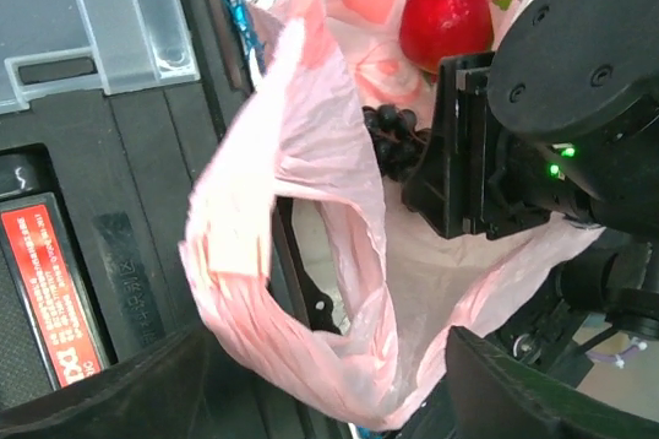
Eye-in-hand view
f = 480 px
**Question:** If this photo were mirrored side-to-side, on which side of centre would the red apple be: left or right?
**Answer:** Left

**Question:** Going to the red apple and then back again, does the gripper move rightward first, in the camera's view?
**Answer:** Yes

